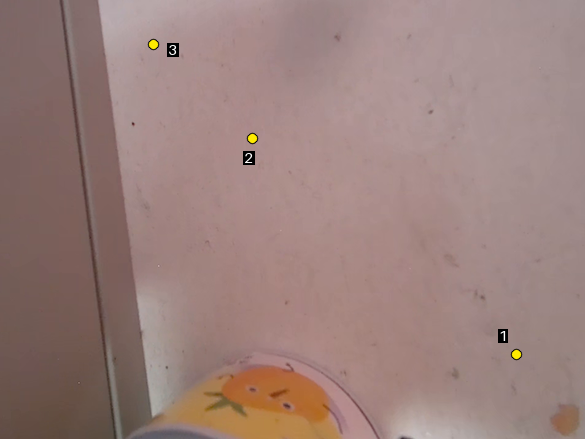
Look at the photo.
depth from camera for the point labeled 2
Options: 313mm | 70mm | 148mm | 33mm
148mm
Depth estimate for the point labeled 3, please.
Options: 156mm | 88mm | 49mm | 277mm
156mm
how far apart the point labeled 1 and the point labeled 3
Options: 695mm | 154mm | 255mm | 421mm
154mm
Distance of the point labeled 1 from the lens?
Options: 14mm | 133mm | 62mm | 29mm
133mm
